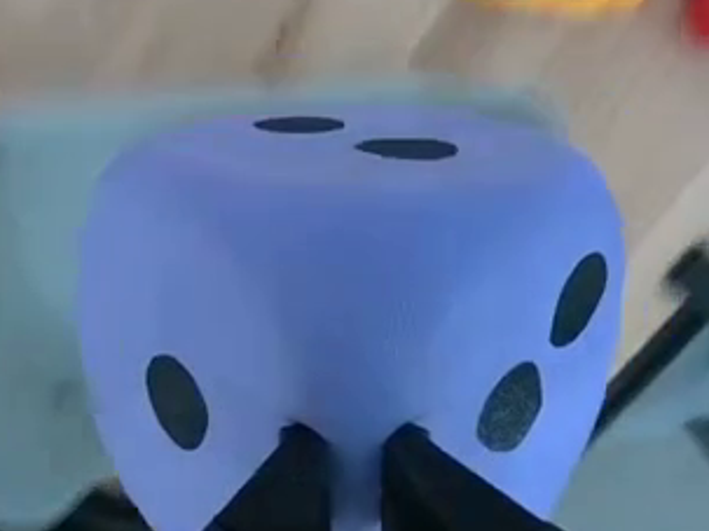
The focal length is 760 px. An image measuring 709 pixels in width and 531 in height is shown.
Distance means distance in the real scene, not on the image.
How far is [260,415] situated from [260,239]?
0.087 feet

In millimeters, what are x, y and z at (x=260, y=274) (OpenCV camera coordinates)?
(-14, 1, 109)

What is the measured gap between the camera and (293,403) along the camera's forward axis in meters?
0.107

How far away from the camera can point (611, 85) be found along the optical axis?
1.046 feet

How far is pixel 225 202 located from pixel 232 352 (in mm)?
23

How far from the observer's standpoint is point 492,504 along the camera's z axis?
0.078m

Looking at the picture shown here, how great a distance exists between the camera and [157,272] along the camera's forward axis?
123 millimetres

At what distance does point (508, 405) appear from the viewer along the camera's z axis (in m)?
0.132

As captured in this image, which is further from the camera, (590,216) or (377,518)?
(590,216)

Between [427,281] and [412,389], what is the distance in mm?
15

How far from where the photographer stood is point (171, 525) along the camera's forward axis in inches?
5.53

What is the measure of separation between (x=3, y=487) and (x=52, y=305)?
66 mm

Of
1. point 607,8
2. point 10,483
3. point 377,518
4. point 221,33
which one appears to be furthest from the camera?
point 607,8

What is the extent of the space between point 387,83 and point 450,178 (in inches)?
7.10

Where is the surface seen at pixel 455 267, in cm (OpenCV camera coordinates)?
(1.4, 0.1, 11.2)

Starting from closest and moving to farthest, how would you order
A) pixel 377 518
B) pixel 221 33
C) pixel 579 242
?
pixel 377 518 < pixel 579 242 < pixel 221 33

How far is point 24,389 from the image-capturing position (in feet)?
0.832

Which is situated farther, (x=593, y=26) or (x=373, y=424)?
(x=593, y=26)

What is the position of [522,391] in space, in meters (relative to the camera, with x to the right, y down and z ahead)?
(0.029, 0.022, 0.135)

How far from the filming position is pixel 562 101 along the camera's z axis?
31.7cm

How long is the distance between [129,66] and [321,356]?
19.9 centimetres

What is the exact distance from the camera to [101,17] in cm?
26.0

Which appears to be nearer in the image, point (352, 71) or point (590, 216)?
point (590, 216)
